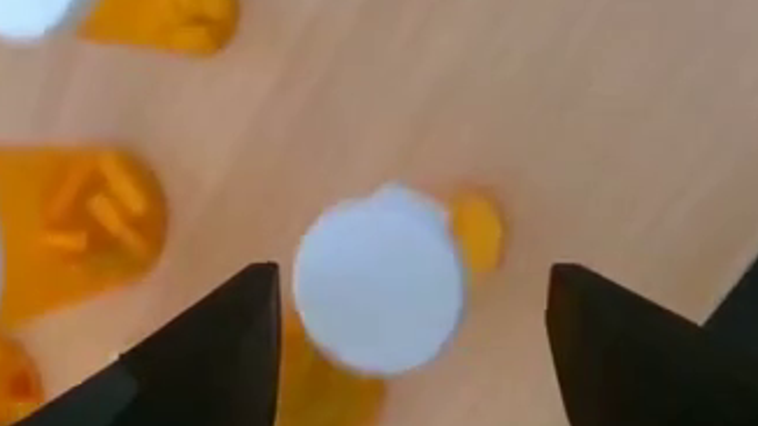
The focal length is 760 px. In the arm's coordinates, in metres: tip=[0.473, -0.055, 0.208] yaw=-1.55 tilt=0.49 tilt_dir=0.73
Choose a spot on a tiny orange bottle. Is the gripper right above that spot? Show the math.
Tiny orange bottle: at (377, 285)
Spot straight below the gripper: (417, 309)
Gap right in the picture: about -0.005 m
Gap up in the picture: about 0.004 m
Picture right, in the arm's axes = (cos(yaw), sin(yaw)) = (cos(-1.55), sin(-1.55)) = (0.021, -1.000)
Picture up, in the arm's axes = (-sin(yaw), cos(yaw)) = (1.000, 0.021)
Move = gap right * picture right + gap up * picture up = -0.005 * (0.021, -1.000) + 0.004 * (1.000, 0.021) = (0.004, 0.005) m
New position = tip + move = (0.473, -0.055) + (0.004, 0.005) = (0.477, -0.050) m
Distance to move = sqrt(0.004^2 + 0.005^2) = 0.006 m
Lined up (within 0.02 m)? 0.006 < 0.02, so yes
